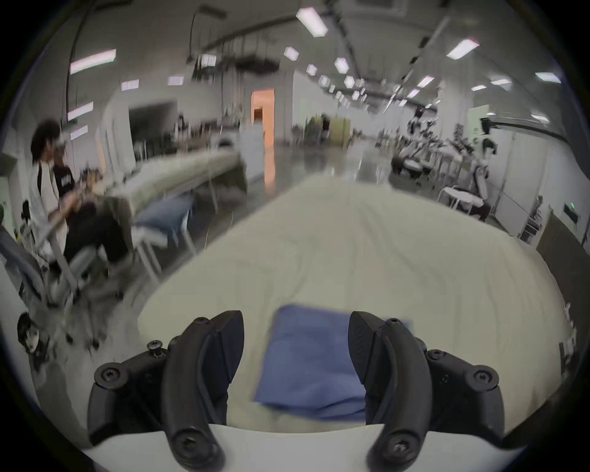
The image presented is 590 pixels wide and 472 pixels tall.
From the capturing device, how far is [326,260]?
452 mm

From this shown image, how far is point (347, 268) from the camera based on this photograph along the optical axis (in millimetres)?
426

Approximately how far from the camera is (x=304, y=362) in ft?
0.789

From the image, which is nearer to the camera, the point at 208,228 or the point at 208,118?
the point at 208,228

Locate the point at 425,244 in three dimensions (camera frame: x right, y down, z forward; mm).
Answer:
(456, 26, 502)

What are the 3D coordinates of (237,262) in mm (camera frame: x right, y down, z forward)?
(-153, 68, 447)

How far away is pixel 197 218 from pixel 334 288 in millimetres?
1611

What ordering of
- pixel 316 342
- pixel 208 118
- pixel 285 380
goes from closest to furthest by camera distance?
1. pixel 285 380
2. pixel 316 342
3. pixel 208 118

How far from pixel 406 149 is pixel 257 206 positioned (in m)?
3.398

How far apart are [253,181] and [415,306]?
256.4 centimetres

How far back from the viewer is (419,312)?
0.982 feet

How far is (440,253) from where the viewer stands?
0.456 metres

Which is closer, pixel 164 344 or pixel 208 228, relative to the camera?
pixel 164 344

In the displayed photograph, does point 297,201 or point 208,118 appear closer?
point 297,201

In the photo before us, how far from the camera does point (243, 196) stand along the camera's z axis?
2005 mm

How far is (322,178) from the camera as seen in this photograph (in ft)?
3.434

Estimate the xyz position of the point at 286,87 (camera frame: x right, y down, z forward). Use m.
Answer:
(-0.325, -5.775, 5.117)

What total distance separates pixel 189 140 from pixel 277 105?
17.449ft

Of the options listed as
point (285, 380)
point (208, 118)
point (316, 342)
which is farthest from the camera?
point (208, 118)

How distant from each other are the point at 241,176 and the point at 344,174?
210.2 centimetres

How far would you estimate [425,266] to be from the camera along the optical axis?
1.356ft

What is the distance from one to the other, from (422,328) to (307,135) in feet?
22.999

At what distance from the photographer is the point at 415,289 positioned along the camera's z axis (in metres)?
0.352
